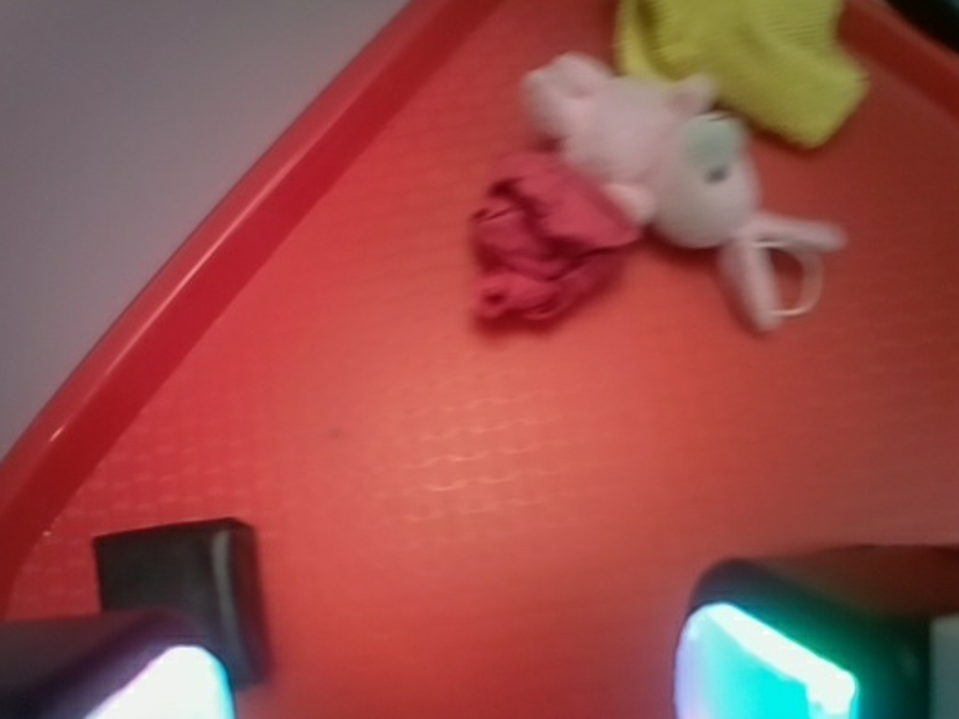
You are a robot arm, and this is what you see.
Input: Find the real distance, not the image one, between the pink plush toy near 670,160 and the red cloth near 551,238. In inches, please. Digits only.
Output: 1.9
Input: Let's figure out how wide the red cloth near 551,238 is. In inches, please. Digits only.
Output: 1.8
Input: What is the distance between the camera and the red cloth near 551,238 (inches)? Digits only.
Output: 6.4
